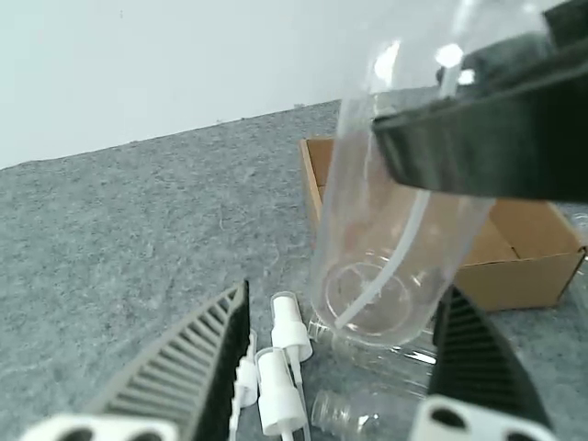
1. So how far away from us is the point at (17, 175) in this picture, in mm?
388 mm
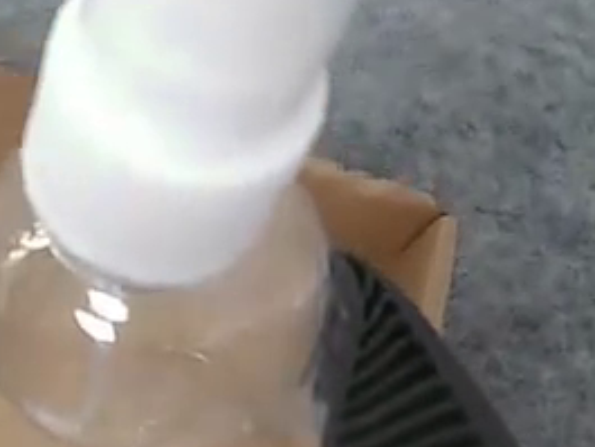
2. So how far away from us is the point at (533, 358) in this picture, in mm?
276 mm
